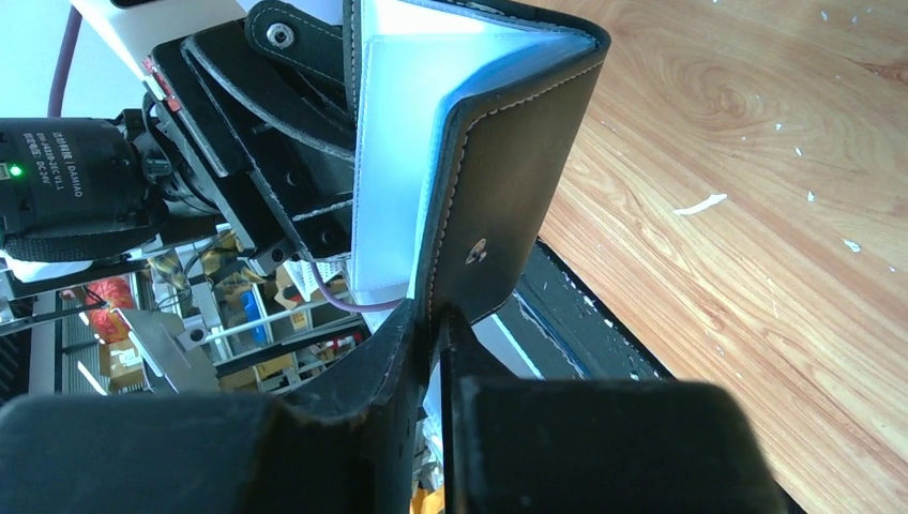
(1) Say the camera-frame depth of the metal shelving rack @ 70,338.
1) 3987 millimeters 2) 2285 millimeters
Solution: 1) 3987 millimeters
